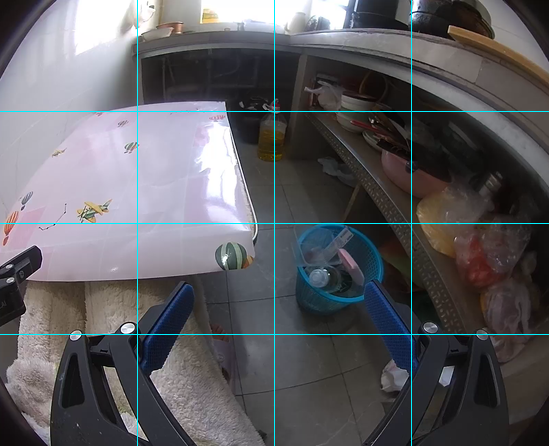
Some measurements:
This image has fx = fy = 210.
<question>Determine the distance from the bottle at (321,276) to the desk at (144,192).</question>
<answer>37.3 centimeters</answer>
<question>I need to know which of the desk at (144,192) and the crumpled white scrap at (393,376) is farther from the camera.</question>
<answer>the crumpled white scrap</answer>
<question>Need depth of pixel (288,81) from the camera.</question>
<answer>129.9 centimeters</answer>
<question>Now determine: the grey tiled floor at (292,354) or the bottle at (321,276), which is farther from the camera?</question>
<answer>the grey tiled floor</answer>
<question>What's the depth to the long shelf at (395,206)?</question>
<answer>47.5 centimeters</answer>
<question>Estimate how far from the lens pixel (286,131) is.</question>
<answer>120.9 centimeters</answer>
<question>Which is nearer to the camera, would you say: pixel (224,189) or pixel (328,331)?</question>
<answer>pixel (224,189)</answer>
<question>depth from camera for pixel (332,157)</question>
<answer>127.0 centimeters</answer>
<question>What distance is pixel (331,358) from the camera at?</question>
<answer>51.5 centimeters</answer>
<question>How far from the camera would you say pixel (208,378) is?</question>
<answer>16.0 centimeters</answer>
